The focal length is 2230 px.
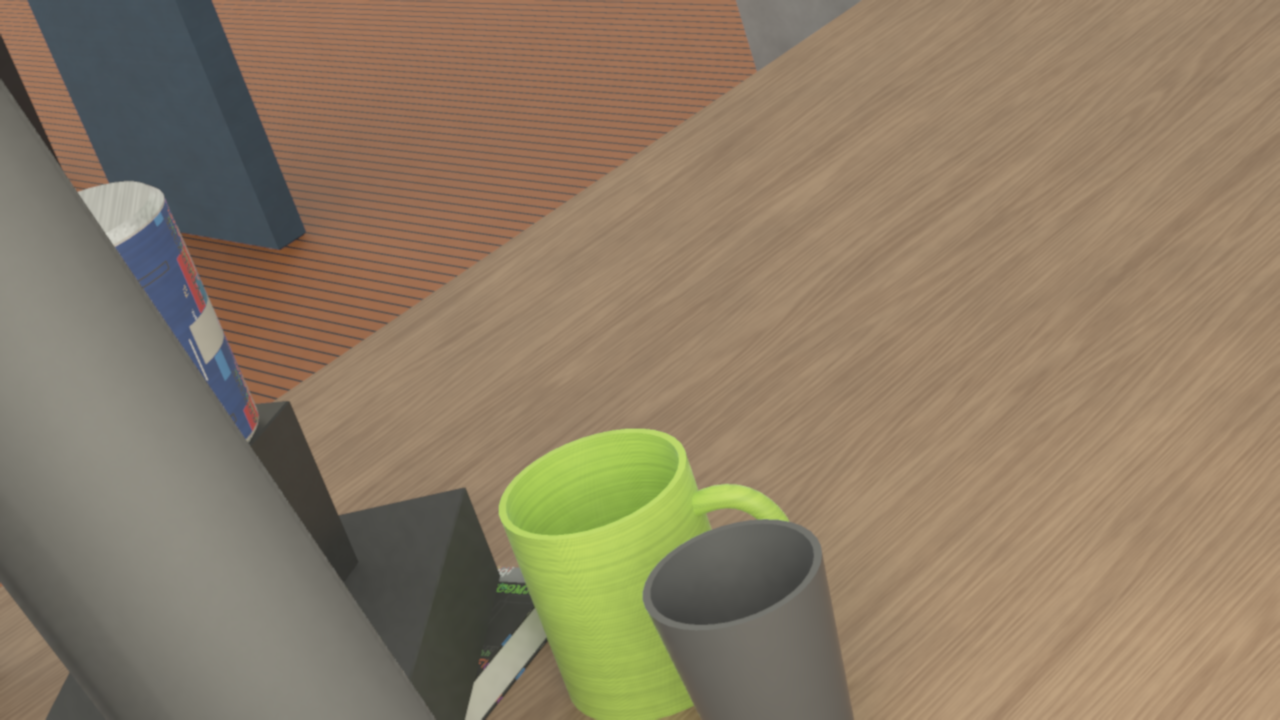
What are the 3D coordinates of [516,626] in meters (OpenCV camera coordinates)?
(-0.055, 0.118, 0.986)

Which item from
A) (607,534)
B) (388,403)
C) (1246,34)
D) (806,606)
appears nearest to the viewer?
(806,606)

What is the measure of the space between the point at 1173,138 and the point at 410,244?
1.966 metres

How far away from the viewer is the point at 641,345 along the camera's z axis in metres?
1.239

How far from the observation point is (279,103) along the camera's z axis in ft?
12.772

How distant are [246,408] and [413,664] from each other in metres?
0.124

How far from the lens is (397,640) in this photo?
90.7 centimetres

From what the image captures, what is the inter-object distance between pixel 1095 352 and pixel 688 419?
210 millimetres

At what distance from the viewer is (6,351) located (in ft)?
1.660

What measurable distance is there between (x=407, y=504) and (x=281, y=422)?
0.320 feet

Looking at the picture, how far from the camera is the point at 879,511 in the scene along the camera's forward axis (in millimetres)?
1016

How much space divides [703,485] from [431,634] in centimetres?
21.2

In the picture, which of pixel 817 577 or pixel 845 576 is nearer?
pixel 817 577

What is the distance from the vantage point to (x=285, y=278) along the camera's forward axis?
3160 mm

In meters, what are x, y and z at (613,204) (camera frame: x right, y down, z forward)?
(-0.017, -0.100, 1.430)

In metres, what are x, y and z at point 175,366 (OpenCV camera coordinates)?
(-0.113, 0.002, 0.541)

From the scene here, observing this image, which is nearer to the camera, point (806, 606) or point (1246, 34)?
point (806, 606)

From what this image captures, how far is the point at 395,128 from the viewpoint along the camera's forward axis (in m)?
3.588

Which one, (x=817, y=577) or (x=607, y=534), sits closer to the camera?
(x=817, y=577)

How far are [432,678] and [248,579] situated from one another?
36.4 centimetres

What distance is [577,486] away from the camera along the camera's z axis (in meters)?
0.964

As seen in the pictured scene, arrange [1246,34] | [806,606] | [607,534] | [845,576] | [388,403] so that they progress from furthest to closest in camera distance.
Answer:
[1246,34]
[388,403]
[845,576]
[607,534]
[806,606]

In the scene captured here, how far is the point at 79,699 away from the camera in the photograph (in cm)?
94.2
